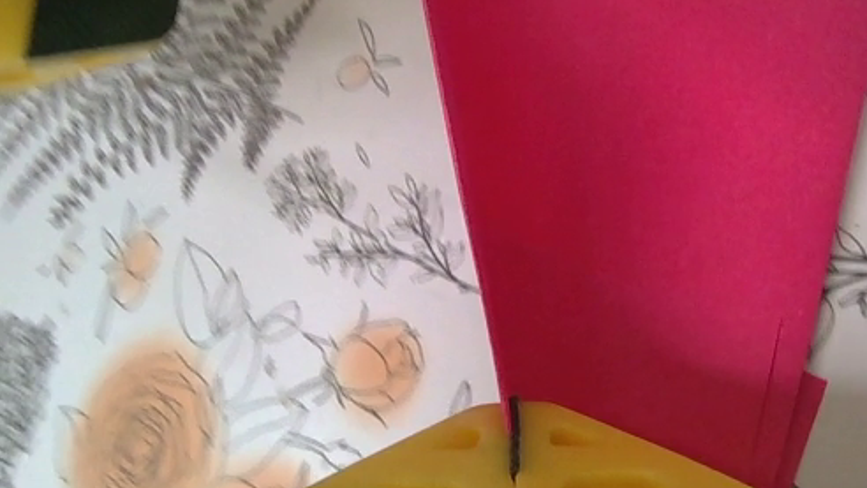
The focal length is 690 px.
What advance is still needed to bring the fingertips level with the folded pink sheet @ [677, 106]?
a. 2.5 centimetres
b. 4.3 centimetres
c. 1.5 centimetres
d. 7.1 centimetres
b
Determine whether the gripper is lined up with the folded pink sheet @ [677, 106] to a tolerance of 1.8 centimetres.
a. Yes
b. No
b
